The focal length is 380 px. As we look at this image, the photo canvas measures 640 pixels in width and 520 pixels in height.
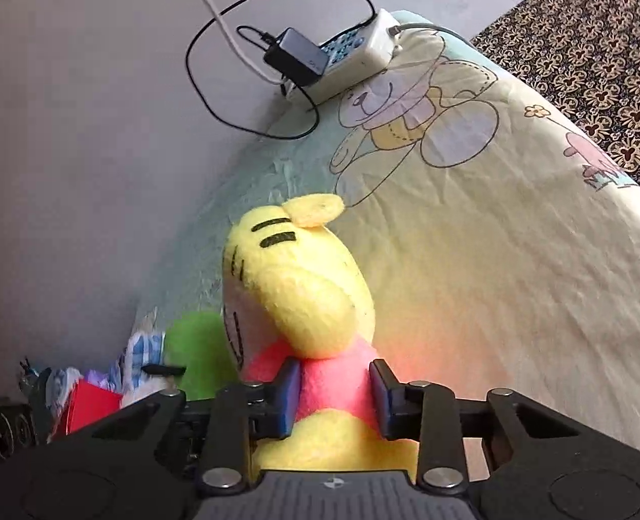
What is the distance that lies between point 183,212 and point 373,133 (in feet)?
1.465

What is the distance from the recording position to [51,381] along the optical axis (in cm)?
79.6

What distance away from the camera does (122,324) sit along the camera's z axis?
2.805ft

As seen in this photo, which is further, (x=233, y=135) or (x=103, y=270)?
(x=103, y=270)

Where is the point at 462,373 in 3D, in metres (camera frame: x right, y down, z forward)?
(0.068, 0.054, 0.165)

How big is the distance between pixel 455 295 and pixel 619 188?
4.12 inches

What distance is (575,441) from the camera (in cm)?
5.6

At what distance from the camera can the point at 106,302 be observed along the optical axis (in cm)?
79.4

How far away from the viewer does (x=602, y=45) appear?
291 millimetres

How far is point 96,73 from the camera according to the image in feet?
1.469

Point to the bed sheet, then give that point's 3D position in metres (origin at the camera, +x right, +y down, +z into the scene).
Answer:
(513, 276), at (0.093, 0.007, 0.166)

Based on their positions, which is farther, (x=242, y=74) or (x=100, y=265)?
(x=100, y=265)

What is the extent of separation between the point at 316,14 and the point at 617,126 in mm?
400

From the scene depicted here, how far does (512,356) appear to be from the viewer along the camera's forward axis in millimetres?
149

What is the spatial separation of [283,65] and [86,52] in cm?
32.0

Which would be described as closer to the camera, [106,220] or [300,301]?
[300,301]

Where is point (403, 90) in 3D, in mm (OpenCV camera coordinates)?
(75, -158, 319)

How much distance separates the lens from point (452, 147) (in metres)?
0.237
